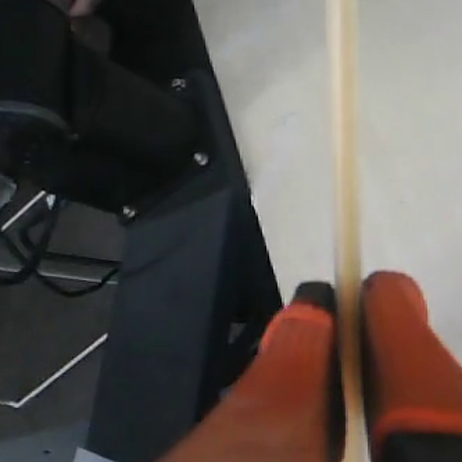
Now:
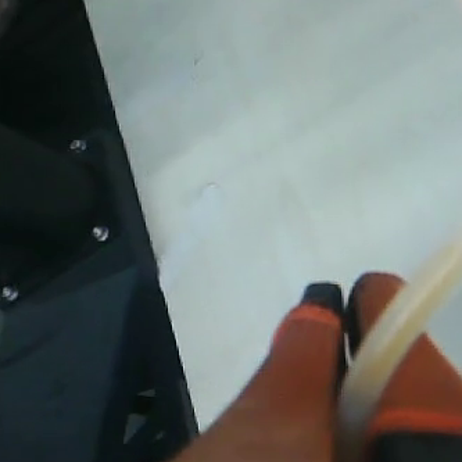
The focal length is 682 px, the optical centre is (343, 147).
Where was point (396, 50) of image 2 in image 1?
out of view
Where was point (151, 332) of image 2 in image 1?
[247, 243]
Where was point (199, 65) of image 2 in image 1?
[281, 7]
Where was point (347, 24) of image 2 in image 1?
out of view
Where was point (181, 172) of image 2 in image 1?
[267, 105]
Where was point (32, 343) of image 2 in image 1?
[148, 253]
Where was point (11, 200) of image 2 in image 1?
[125, 129]
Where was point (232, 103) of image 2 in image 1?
[311, 40]
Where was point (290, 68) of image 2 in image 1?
[363, 4]
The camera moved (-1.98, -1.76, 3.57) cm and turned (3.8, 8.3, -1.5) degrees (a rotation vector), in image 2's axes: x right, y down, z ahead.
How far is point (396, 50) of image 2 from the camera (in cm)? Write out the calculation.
In image 1: out of view, so can't triangulate
Depth by eye ~ 44.1 cm
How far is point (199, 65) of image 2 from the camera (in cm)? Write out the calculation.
In image 1: (281, 7)
Lens distortion: small
With the camera's turn undone = (281, 7) rotated by (-3.8, -8.3, 1.5) degrees = (184, 48)
Parallax in y = 48 - 65 = -17 px
Pixels from centre = 48 - 147 = -99 px
Depth = (focal length * move down - pixels from centre * move ahead) / parallax = (682 * (-1.76) - (-99) * 3.57) / (-17) = (-1200.32 - (-353.43)) / (-17) = -846.89 / (-17) = 49.8 cm
